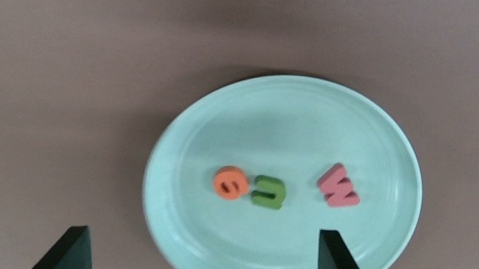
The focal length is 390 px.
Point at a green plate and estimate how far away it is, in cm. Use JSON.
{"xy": [292, 124], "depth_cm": 27.7}
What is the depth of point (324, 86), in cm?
24.9
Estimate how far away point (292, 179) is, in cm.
29.3
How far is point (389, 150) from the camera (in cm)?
27.1
